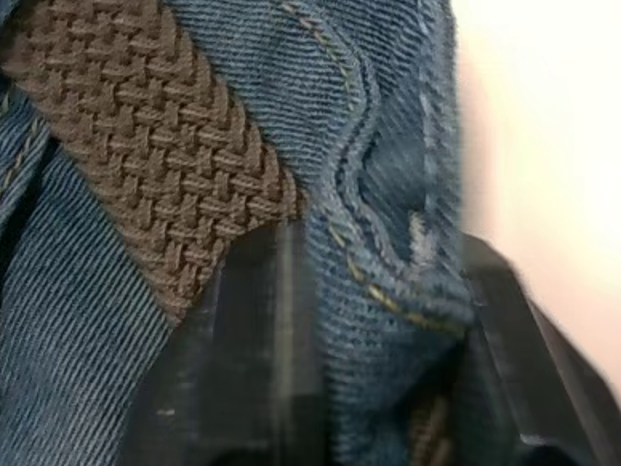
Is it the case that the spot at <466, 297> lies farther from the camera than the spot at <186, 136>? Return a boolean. False
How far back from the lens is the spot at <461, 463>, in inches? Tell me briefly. Around 2.4 inches.
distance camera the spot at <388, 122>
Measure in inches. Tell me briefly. Somewhere near 3.4 inches.
